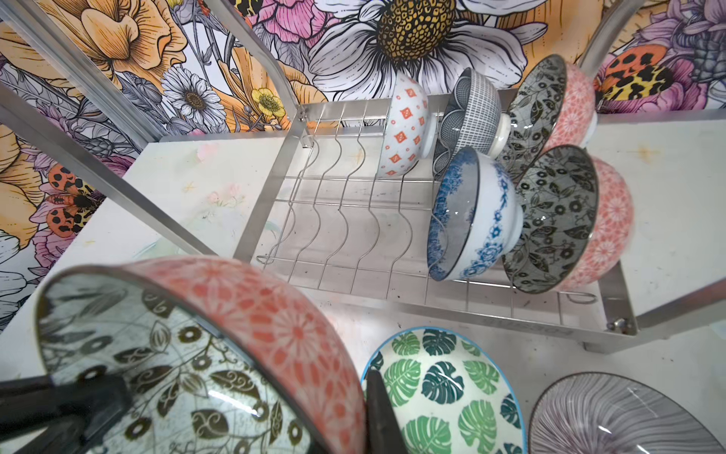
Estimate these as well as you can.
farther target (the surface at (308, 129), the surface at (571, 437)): surface at (308, 129)
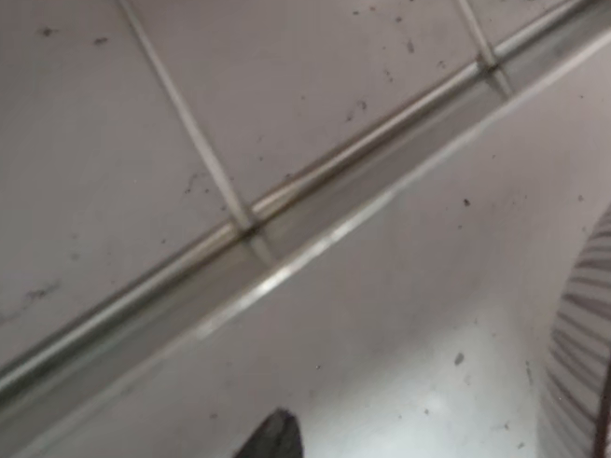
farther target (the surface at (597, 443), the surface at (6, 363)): surface at (6, 363)
